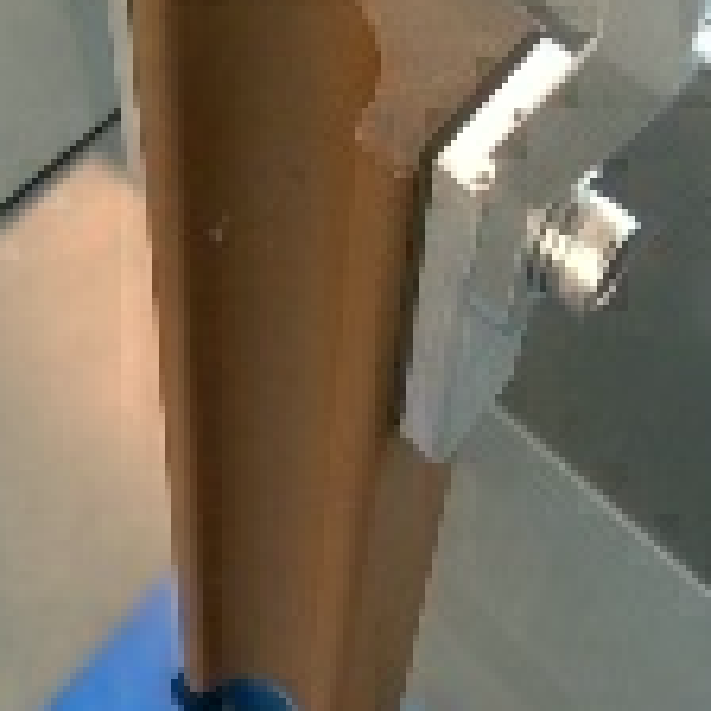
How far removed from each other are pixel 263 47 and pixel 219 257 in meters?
0.029

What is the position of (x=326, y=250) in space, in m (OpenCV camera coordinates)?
(-0.004, -0.011, 0.146)

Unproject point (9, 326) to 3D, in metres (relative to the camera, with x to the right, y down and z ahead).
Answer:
(-0.179, -0.011, 0.498)

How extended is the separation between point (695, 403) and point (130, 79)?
1.130 ft

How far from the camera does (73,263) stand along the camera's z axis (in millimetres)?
523

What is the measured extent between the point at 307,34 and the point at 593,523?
362 millimetres

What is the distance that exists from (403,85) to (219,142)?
0.035 metres

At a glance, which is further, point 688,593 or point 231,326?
point 688,593

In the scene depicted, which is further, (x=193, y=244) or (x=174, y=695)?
(x=174, y=695)

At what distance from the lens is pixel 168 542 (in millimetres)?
439

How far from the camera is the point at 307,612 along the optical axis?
0.203m

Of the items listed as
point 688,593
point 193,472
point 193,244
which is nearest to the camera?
point 193,244

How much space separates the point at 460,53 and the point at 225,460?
82 millimetres

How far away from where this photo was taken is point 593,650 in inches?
16.88

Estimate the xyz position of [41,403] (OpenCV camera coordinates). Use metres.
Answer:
(-0.155, 0.017, 0.476)

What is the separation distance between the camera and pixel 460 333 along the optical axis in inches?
4.65

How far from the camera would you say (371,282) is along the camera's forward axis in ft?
0.389

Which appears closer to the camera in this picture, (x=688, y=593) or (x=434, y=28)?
(x=434, y=28)

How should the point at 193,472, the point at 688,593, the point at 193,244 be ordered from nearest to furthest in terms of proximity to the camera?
1. the point at 193,244
2. the point at 193,472
3. the point at 688,593

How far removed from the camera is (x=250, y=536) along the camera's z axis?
0.193 meters

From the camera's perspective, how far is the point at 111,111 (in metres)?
0.579

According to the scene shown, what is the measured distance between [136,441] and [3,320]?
0.095 m

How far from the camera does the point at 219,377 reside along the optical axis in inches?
6.60
